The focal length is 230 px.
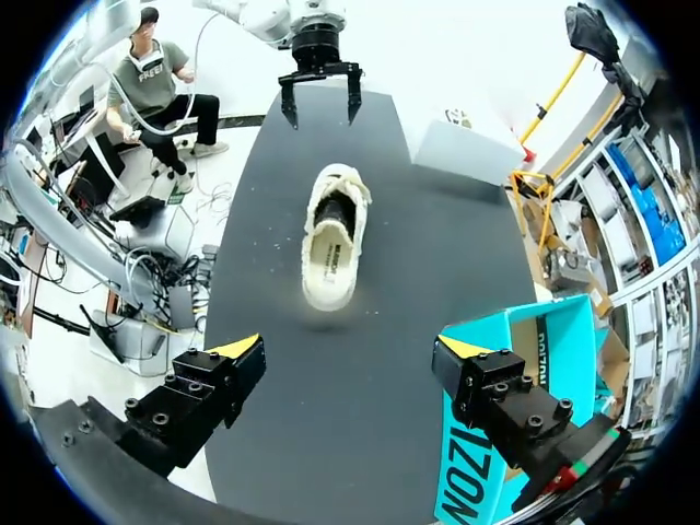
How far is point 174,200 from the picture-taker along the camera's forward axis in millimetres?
1192

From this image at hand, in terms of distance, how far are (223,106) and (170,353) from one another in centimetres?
182.0

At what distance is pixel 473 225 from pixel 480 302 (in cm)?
17.6

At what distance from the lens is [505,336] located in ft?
0.676

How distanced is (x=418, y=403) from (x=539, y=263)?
5.886 feet

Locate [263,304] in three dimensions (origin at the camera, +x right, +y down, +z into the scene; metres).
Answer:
(-0.134, 0.067, 0.330)

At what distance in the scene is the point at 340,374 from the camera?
1.003 feet

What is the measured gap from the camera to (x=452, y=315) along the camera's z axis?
368 millimetres

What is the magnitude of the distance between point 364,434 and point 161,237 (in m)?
1.060

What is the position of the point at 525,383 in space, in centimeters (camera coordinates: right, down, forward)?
(6.1, 4.3, 5.4)

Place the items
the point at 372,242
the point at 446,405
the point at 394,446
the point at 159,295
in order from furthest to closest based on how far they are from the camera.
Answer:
the point at 159,295, the point at 372,242, the point at 446,405, the point at 394,446

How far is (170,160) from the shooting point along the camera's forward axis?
1002 mm

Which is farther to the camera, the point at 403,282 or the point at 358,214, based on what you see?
the point at 403,282

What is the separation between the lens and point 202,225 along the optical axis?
112.7 centimetres

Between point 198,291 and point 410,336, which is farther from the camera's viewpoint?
point 198,291

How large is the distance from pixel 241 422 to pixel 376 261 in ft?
1.129

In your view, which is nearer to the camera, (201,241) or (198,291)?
(198,291)

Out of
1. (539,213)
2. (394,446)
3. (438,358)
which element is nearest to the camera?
(438,358)

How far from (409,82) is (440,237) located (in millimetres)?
1411

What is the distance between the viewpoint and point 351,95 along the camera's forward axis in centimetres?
29.6

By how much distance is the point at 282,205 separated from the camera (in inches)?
15.93

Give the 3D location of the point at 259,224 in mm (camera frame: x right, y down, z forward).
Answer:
(-161, -64, 382)

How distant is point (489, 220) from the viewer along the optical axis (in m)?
0.479
